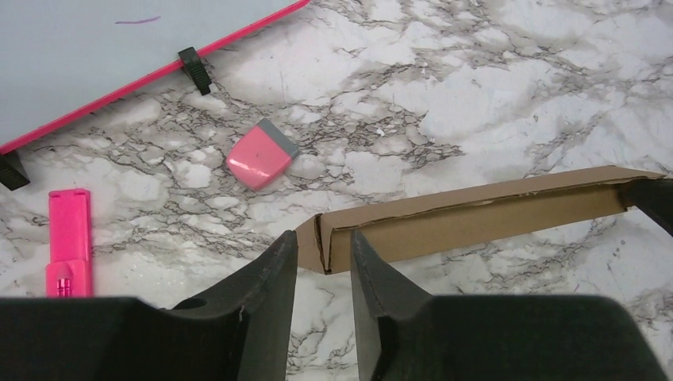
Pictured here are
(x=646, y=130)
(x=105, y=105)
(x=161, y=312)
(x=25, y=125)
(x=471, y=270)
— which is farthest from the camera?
(x=646, y=130)

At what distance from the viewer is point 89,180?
27.1 cm

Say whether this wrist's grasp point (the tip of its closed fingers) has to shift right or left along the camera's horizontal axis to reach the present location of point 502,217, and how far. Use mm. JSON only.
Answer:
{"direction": "right", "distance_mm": 101}

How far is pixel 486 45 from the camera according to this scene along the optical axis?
38.2cm

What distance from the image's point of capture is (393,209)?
189mm

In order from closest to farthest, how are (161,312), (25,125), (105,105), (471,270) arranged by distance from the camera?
1. (161,312)
2. (25,125)
3. (105,105)
4. (471,270)

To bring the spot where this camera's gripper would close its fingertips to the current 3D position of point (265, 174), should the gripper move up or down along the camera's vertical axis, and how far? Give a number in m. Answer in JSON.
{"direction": "up", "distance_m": 0.035}

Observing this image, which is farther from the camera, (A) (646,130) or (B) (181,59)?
(A) (646,130)

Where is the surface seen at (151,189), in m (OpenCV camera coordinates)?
(-0.154, -0.004, 0.279)

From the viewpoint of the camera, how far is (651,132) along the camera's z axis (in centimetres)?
41.3

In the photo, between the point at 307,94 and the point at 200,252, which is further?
the point at 307,94

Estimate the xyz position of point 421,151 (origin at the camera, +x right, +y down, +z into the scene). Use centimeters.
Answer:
(8.0, -4.3, 33.9)

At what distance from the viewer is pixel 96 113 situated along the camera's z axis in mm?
280

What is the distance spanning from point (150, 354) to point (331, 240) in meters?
0.13

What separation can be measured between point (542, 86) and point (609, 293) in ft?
0.77

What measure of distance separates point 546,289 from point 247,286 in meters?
0.35

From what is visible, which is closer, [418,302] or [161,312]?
[161,312]

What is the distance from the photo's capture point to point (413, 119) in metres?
0.34

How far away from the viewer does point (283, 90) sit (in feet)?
1.05

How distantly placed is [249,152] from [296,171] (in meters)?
0.05

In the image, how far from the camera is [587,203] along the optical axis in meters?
0.21

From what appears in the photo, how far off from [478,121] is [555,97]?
0.11 metres

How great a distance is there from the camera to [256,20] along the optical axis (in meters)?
0.29

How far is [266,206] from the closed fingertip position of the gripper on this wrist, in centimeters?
15.8

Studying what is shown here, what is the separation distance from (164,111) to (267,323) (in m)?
0.27

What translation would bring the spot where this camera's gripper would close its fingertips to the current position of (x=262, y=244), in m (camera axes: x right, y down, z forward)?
(-0.058, 0.023, 0.141)

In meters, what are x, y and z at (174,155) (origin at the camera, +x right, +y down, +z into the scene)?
(-0.139, -0.033, 0.288)
